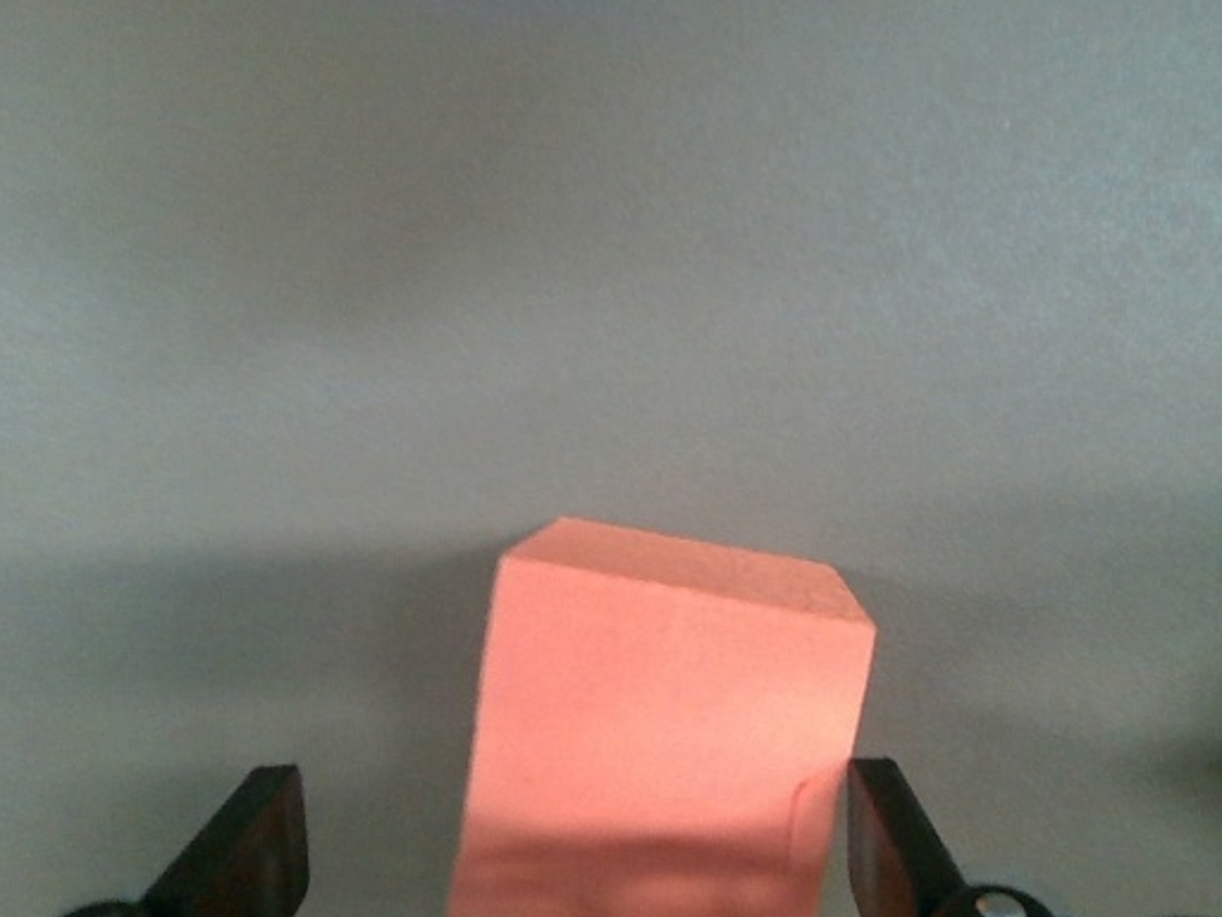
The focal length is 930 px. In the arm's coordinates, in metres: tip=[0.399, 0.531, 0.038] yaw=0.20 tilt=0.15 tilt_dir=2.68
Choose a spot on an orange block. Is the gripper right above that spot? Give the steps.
Orange block: pixel (674, 684)
Where the gripper would land: (580, 774)
Error right in the image ≈ 0.018 m
Error up in the image ≈ 0.021 m
Image right, in the arm's axes = (cos(yaw), sin(yaw)) = (cos(0.20), sin(0.20)) = (0.980, 0.199)
Image up, in the arm's axes = (-sin(yaw), cos(yaw)) = (-0.199, 0.980)
Move = error right × image right + error up × image up = 0.018 × (0.980, 0.199) + 0.021 × (-0.199, 0.980) = (0.013, 0.024) m
Target = tip + move = (0.399, 0.531) + (0.013, 0.024) = (0.412, 0.555) m
Distance to move = √(0.013² + 0.024²) = 0.027 m
Lined up (within 0.02 m)? 0.027 ≥ 0.02, so no
